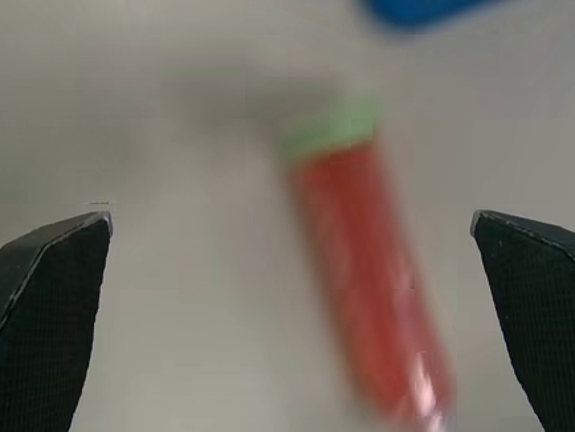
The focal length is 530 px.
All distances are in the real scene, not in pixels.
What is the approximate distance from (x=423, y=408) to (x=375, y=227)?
0.063 m

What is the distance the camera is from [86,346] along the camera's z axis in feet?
0.278

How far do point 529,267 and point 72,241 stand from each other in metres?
0.072

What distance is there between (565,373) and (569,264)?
16 mm

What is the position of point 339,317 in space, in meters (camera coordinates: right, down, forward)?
(0.017, 0.034, 0.179)

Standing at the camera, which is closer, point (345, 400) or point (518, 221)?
point (518, 221)

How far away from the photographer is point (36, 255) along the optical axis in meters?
0.069

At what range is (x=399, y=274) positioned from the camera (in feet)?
0.589

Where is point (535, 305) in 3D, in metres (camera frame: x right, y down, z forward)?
(0.038, 0.014, 0.084)

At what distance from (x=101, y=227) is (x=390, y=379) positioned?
0.114m

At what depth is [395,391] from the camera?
17.3cm

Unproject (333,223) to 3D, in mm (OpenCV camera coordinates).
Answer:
(14, 2, 163)

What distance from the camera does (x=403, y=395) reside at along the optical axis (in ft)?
0.572

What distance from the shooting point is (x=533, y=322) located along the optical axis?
85 mm

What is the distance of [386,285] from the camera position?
0.560ft

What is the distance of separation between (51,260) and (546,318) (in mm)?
73

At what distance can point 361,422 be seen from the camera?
0.186m

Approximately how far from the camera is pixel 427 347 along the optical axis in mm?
182

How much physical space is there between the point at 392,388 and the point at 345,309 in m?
0.029
